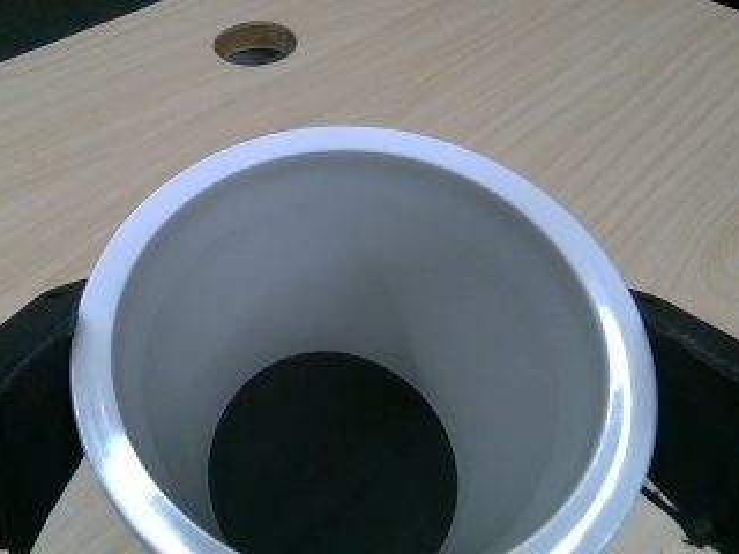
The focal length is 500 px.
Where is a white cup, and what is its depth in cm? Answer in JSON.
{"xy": [342, 238], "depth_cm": 10.1}
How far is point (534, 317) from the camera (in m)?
0.09
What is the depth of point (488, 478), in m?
0.10
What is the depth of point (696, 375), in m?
0.07
